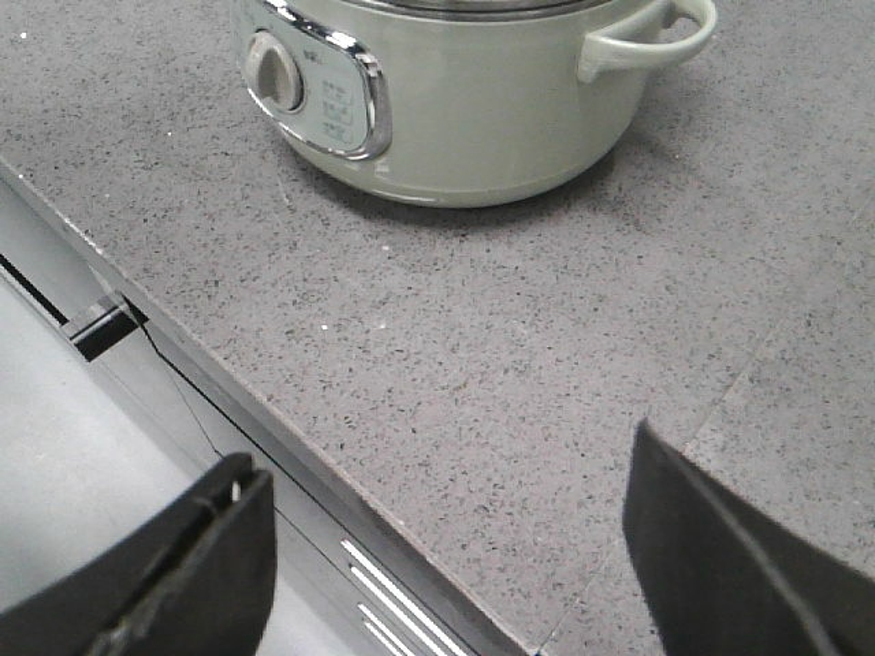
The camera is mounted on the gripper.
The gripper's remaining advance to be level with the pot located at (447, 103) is 23.9cm.
